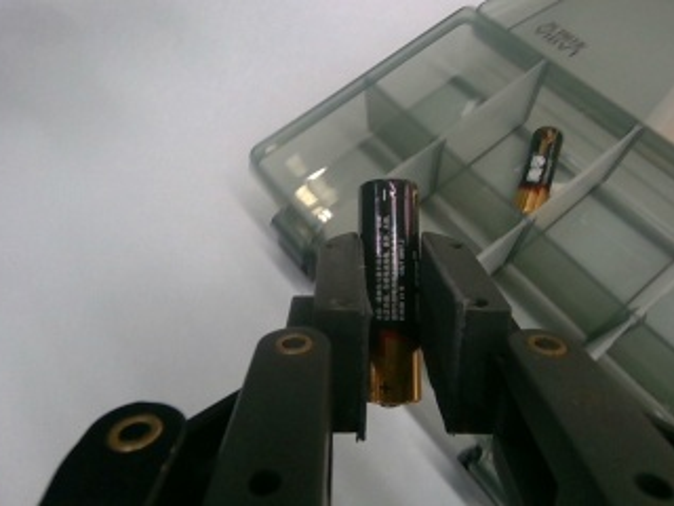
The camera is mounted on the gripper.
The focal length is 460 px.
Is pixel <390, 62> or is the battery at <386, 275> the farther one from the camera?
Answer: Pixel <390, 62>
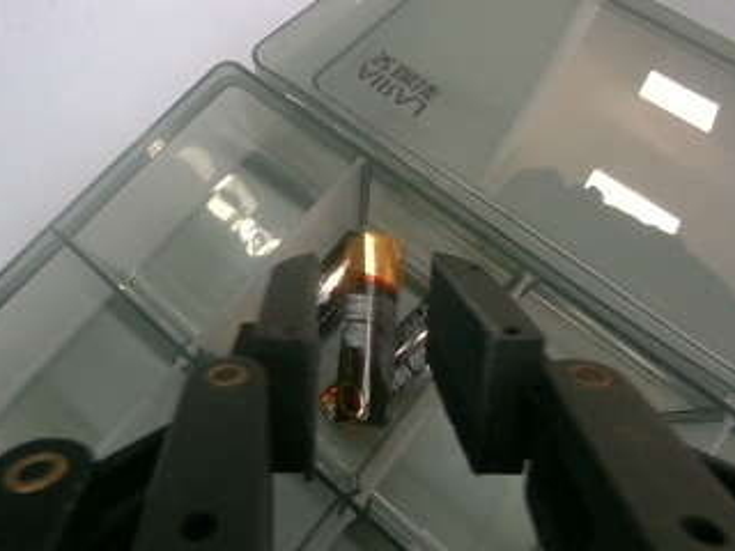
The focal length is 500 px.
Is pixel <726, 278> or is pixel <396, 379> the farther one from the camera?
Answer: Pixel <726, 278>
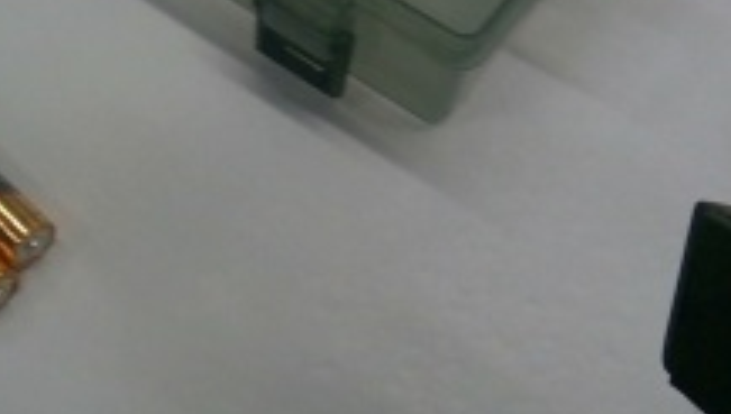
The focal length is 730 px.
Is pixel <432, 186> or is pixel <112, 371> the farther one from the camera?
Answer: Pixel <432, 186>
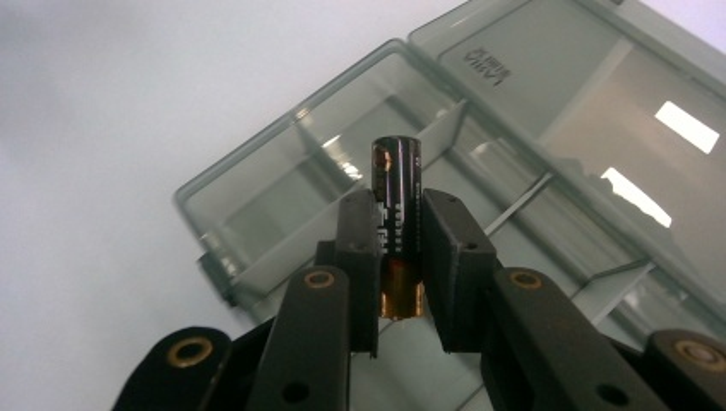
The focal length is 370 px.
Is the box at <283, 196> or is the battery at <394, 182> the farther one from the camera?
Answer: The box
